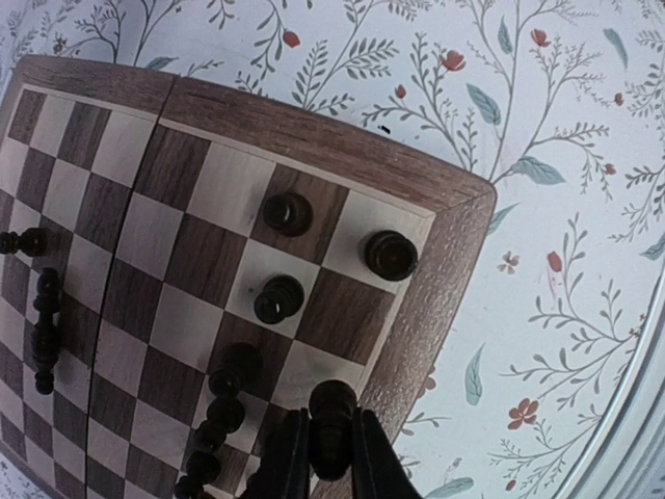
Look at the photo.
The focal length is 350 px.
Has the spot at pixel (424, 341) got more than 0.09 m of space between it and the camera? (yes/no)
Yes.
